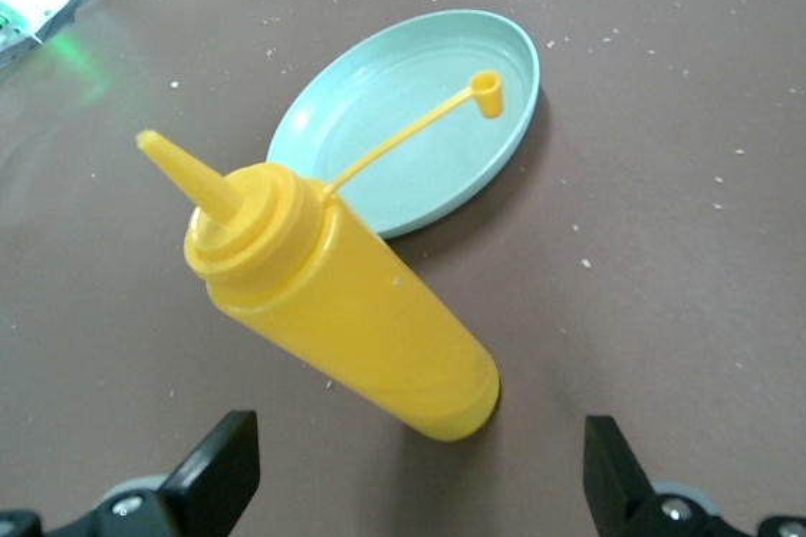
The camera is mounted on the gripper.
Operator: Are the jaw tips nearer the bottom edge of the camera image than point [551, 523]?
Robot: No
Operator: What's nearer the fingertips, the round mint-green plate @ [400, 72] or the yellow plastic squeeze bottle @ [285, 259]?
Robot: The yellow plastic squeeze bottle
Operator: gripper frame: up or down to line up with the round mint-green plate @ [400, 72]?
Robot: Up
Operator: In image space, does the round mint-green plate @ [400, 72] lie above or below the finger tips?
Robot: Above
